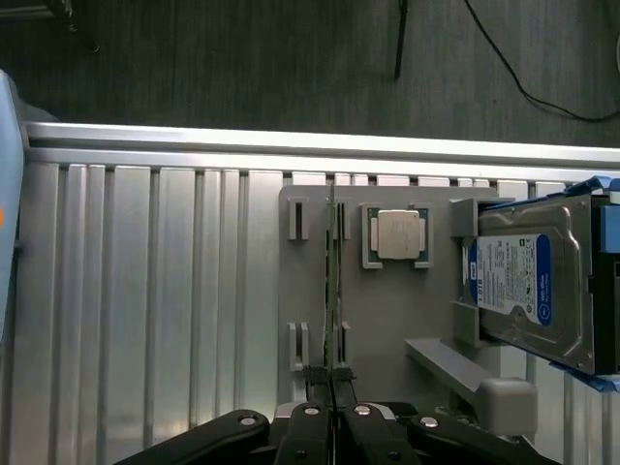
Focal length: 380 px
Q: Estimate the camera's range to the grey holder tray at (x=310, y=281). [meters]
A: Around 0.342 meters.
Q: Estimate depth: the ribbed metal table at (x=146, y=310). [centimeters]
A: Estimated at 33.9 centimeters.
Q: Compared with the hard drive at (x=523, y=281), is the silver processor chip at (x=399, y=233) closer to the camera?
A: no
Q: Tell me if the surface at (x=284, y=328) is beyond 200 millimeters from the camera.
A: yes
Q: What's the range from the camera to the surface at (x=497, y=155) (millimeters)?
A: 372 millimeters.
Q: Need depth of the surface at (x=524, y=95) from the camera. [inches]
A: About 50.8 inches.
